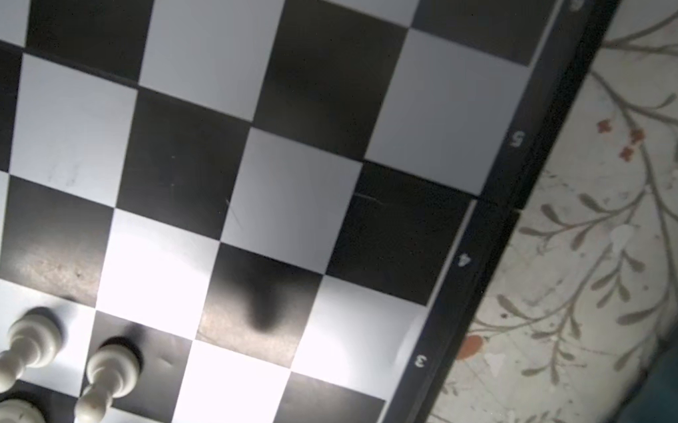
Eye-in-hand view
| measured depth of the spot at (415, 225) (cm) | 13.2 |
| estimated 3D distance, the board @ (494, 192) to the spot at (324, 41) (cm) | 6.0 |
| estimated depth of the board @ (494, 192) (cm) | 13.3 |
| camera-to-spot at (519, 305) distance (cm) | 16.0 |
